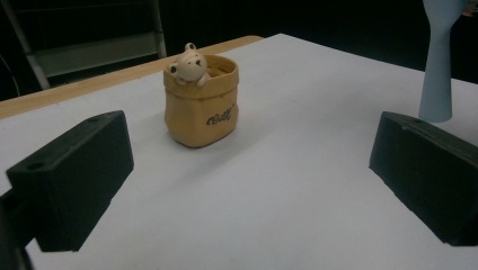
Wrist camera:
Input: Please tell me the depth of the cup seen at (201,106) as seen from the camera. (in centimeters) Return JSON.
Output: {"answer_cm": 23.5}
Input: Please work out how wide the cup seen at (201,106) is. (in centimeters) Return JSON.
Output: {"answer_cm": 7.3}
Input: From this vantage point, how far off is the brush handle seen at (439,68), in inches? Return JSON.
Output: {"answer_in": 9.5}
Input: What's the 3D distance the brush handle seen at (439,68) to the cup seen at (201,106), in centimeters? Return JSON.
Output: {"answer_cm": 23.9}
